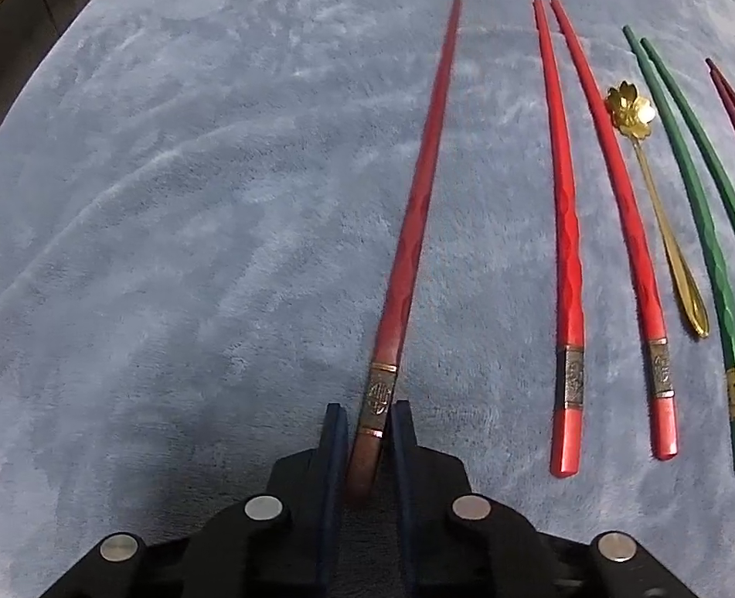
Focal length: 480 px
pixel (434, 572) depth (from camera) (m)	0.06
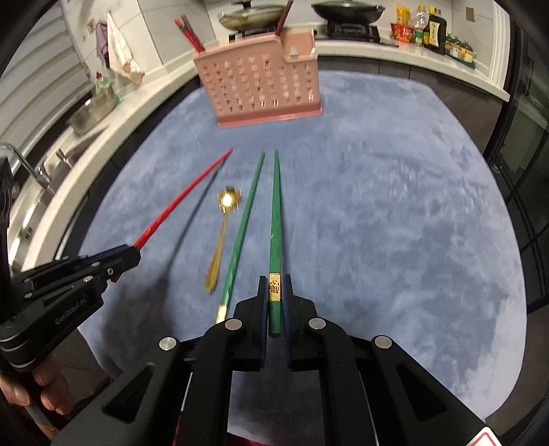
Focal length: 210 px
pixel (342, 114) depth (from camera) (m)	0.30
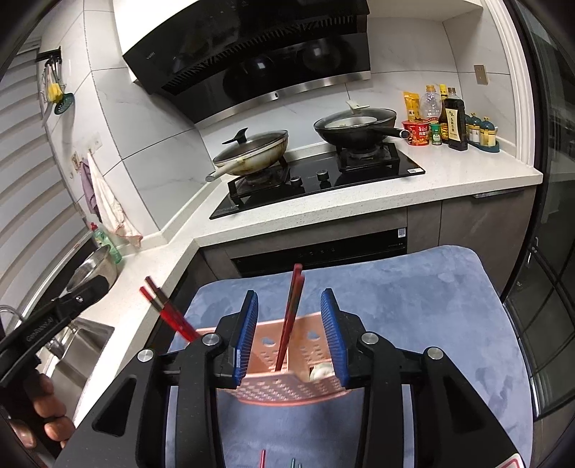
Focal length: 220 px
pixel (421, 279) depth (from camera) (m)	0.37
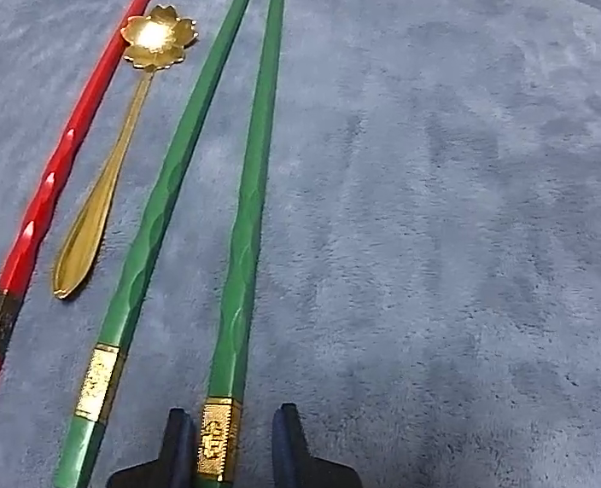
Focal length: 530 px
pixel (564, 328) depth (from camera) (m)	0.13
